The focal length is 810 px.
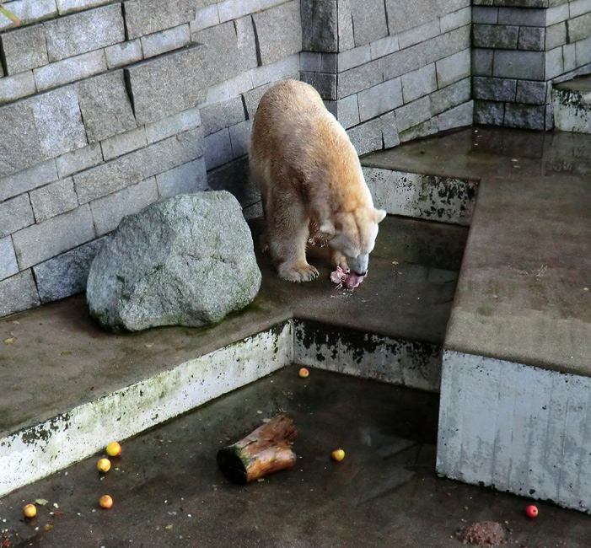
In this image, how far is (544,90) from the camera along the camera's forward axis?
754 cm

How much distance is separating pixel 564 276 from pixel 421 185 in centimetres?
211

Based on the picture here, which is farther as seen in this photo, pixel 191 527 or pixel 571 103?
pixel 571 103

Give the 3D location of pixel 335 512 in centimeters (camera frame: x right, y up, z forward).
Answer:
(20, -115, 393)

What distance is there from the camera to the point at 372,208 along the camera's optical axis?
5.01 meters

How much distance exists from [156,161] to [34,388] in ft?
5.96

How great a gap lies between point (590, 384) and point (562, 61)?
484cm

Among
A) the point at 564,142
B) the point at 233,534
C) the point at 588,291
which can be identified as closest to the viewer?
the point at 233,534

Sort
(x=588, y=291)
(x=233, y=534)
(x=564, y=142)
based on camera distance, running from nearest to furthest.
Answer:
(x=233, y=534), (x=588, y=291), (x=564, y=142)

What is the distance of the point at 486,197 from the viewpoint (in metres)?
5.97

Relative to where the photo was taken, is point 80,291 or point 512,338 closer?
point 512,338

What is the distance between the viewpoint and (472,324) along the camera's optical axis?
4.13 meters

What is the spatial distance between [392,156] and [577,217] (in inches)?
73.8

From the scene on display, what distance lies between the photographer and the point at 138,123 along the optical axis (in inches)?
201

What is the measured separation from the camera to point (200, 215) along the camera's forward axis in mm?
4801

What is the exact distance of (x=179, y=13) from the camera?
17.1 ft

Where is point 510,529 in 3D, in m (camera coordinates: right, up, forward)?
(1.01, -1.20, 3.84)

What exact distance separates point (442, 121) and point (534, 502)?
4.43 m

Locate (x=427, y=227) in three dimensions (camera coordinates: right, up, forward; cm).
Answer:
(106, 38, 654)

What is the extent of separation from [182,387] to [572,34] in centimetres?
532

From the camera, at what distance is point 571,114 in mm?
7609

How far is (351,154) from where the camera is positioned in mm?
5152
